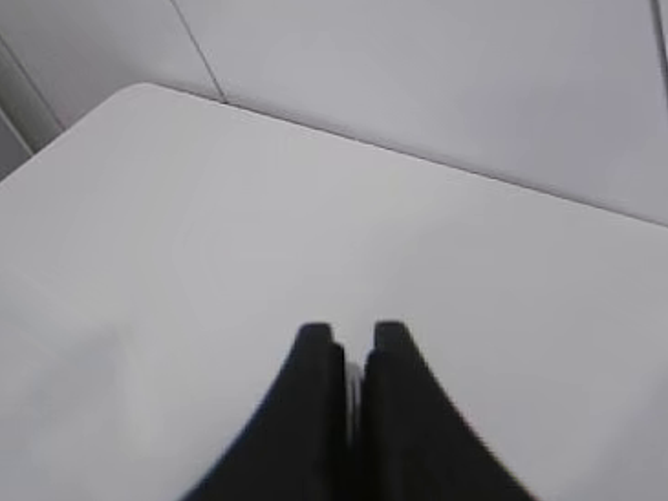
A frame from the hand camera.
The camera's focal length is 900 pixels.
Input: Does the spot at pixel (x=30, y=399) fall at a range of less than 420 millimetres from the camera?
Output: Nope
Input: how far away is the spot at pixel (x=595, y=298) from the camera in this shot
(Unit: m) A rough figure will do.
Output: About 0.44 metres
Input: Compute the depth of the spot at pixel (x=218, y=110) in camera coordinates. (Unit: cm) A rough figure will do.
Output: About 73 centimetres
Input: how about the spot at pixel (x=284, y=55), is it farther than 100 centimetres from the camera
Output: Nope
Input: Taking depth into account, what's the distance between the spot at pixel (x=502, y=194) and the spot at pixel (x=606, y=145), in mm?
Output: About 96 millimetres
